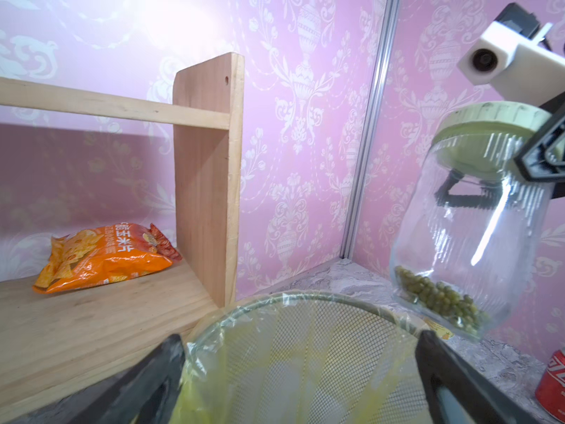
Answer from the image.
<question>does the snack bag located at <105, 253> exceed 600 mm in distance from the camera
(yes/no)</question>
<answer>No.</answer>
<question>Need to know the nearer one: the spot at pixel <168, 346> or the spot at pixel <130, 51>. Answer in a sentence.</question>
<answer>Between the spot at pixel <168, 346> and the spot at pixel <130, 51>, the one that comes first in depth is the spot at pixel <168, 346>.</answer>
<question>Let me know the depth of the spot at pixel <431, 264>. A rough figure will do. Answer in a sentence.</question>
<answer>From the lens, the spot at pixel <431, 264> is about 143 mm away.</answer>
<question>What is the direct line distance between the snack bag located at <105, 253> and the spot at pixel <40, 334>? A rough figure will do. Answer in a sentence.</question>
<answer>As the crow flies, the snack bag located at <105, 253> to the spot at pixel <40, 334> is 91 mm.</answer>
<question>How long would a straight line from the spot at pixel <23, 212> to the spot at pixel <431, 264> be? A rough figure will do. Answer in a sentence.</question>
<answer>As the crow flies, the spot at pixel <23, 212> to the spot at pixel <431, 264> is 525 mm.</answer>
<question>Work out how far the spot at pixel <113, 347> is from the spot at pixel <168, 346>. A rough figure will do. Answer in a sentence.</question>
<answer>Going straight from the spot at pixel <113, 347> to the spot at pixel <168, 346> covers 215 mm.</answer>
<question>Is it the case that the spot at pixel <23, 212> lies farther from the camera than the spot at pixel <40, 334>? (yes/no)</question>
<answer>Yes.</answer>
